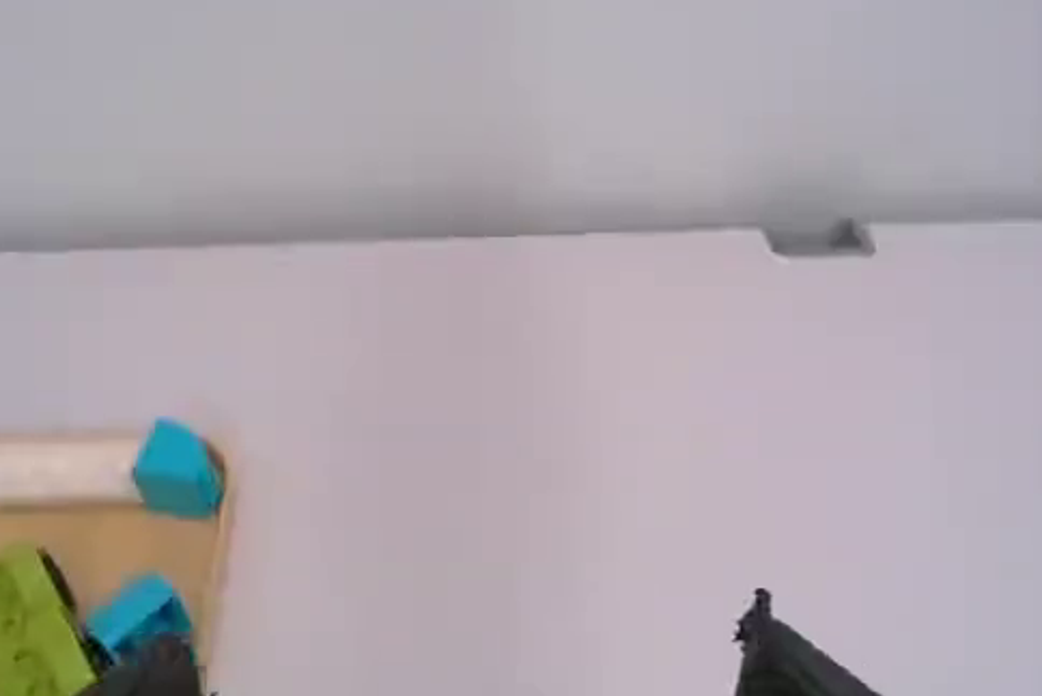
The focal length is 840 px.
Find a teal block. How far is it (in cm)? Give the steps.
Position in the image: (179, 468)
Edge pixels: (138, 453), (222, 495)
Size in the image = √((222 − 138)² + (495 − 453)²) = 94 px
Physical size ≈ 4.2 cm
Distance = focal length × physical size / size in the image = 840 × 4.2 / 94 = 37.5 cm
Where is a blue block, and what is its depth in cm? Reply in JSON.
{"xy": [141, 617], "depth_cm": 32.1}
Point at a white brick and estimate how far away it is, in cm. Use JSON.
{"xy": [35, 472], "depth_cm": 38.9}
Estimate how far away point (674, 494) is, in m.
0.400
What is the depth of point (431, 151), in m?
0.525
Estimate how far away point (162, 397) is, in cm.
44.3
